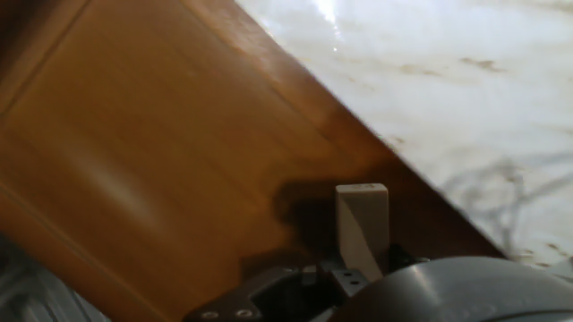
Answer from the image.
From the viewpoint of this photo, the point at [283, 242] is 9.6 in away.
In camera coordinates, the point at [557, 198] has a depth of 19.9 in.
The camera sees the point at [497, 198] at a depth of 20.0 in.
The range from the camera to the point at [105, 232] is 9.7 in.
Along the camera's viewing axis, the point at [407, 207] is 9.2 in out.
